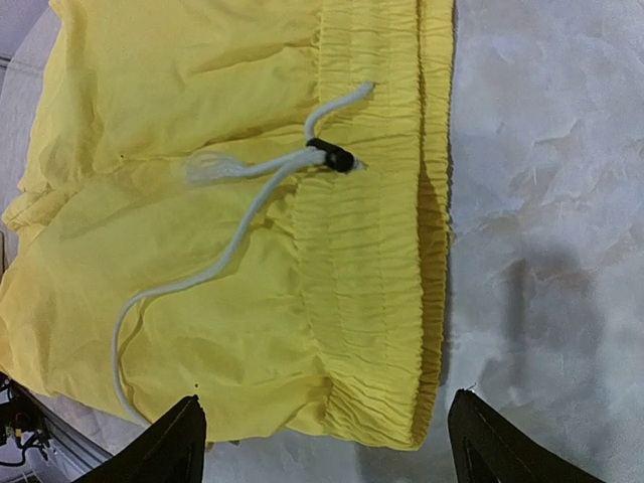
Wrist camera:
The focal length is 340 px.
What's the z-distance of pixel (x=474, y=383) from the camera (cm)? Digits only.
14.2
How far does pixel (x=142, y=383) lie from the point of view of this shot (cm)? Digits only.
17.3
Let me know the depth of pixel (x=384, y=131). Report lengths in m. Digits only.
0.131
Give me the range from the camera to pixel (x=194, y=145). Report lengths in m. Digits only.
0.174
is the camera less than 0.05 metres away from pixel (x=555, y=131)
no
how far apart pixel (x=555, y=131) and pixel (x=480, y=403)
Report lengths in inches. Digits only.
4.8
